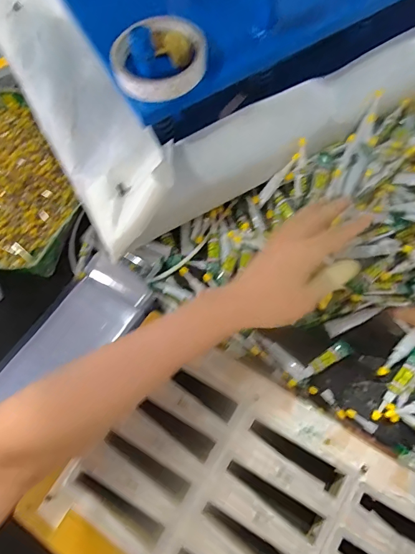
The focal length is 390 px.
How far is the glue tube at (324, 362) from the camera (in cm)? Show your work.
Edge pixels: (303, 378), (350, 347)
Real span ≈ 5.9 cm
Span in pixels = √((350 - 303)² + (378 - 347)²) = 56 px
Distance from the camera = focal length × real span / span in pixels = 390 × 5.9 / 56 = 41.1 cm
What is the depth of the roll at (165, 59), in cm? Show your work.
Edge pixels: (109, 59), (208, 59)
Real span ≈ 9.1 cm
Span in pixels = 208 - 109 = 99 px
Distance from the camera = focal length × real span / span in pixels = 390 × 9.1 / 99 = 35.8 cm
